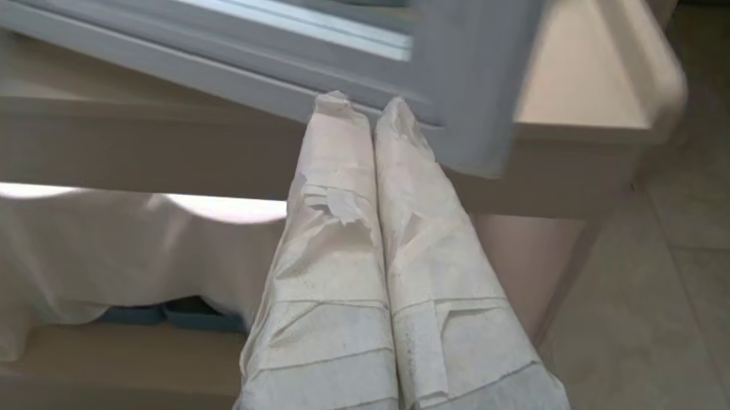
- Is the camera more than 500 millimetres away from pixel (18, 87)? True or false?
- False
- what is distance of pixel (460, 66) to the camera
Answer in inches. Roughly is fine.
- 11 inches from the camera.
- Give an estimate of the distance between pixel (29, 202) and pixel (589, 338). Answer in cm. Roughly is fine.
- My estimate is 111 centimetres.
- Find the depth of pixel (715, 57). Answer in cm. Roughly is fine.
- Its depth is about 193 centimetres.
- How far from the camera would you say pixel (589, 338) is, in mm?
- Around 1332 millimetres.
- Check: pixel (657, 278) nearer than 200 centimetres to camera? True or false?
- True
